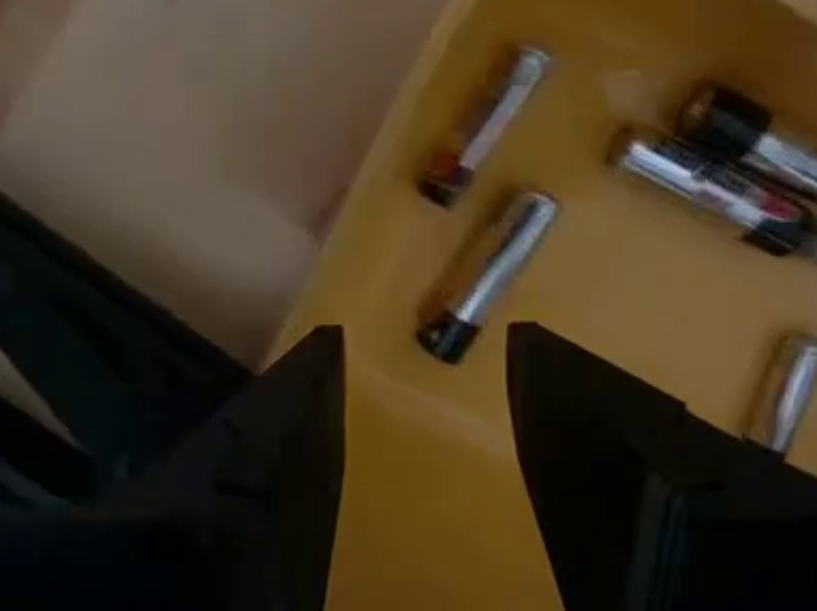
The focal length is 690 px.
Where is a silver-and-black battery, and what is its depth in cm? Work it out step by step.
Location: (499, 255)
Edges: (431, 353), (540, 192)
Size in pixels = √((540 - 431)² + (353 - 192)²) = 194 px
Real size ≈ 5.0 cm
Distance = focal length · real size / size in pixels = 690 · 5.0 / 194 = 17.8 cm
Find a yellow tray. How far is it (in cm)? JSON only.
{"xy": [651, 13], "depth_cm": 15.3}
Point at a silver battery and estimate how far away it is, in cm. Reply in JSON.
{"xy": [798, 362], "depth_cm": 18.1}
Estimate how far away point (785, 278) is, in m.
0.18
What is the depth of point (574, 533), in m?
0.08
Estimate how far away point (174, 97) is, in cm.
17.4
